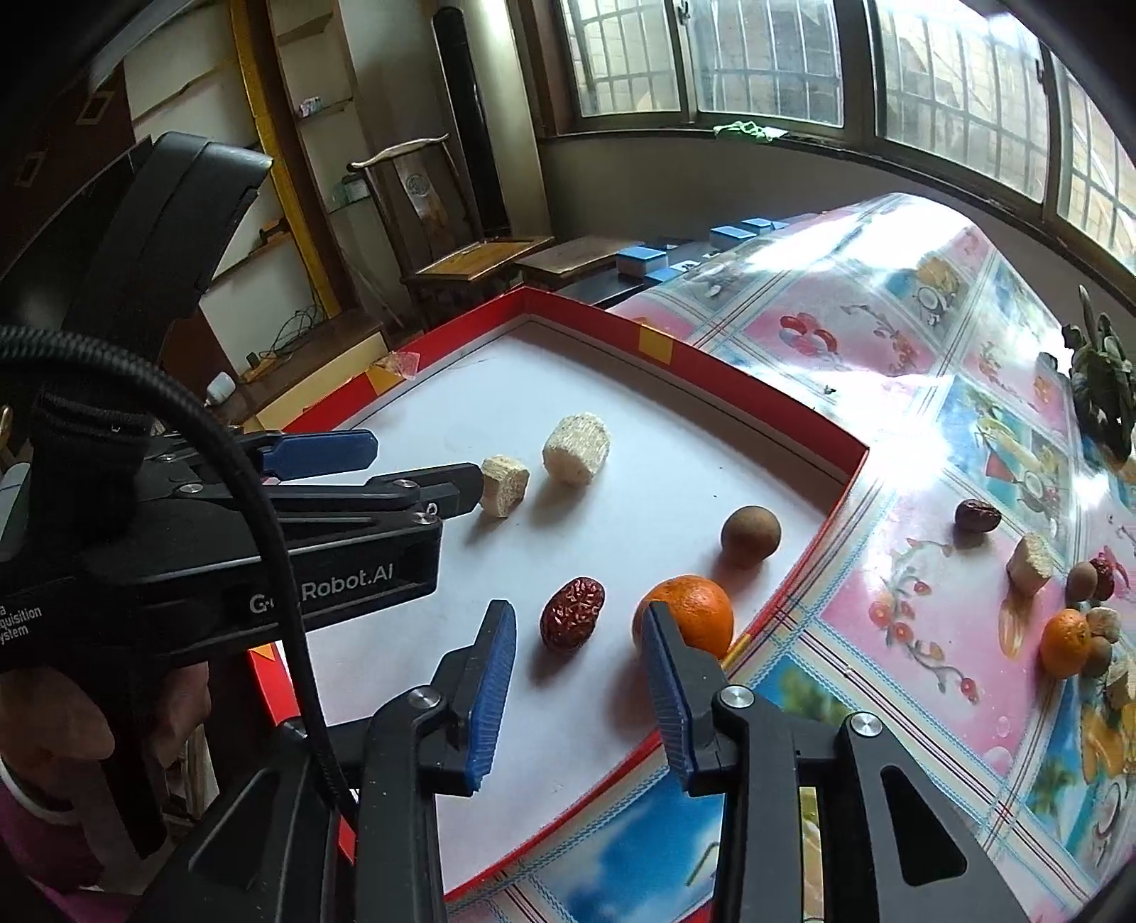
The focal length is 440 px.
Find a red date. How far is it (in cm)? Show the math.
Pixel: (571, 612)
Endpoints: (555, 652), (585, 577)
Span in pixels = √((585 − 555)² + (652 − 577)²) = 81 px
True span ≈ 3.0 cm
Depth = focal length × true span ÷ span in pixels = 440 × 3.0 ÷ 81 = 16.3 cm
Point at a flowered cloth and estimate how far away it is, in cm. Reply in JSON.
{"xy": [923, 568], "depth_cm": 15.6}
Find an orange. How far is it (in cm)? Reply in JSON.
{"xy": [689, 614], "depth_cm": 13.1}
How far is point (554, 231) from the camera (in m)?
1.757
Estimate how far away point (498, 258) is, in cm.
129.1
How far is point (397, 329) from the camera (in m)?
1.614
